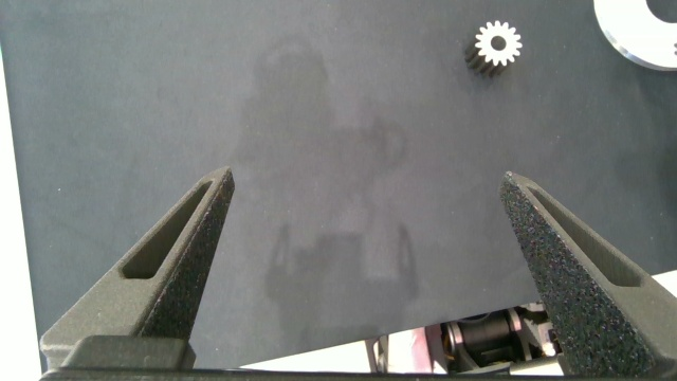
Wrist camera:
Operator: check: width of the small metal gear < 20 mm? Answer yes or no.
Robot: No
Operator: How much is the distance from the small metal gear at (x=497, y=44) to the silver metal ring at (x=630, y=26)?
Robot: 142 mm
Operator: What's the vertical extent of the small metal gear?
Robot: 26 mm
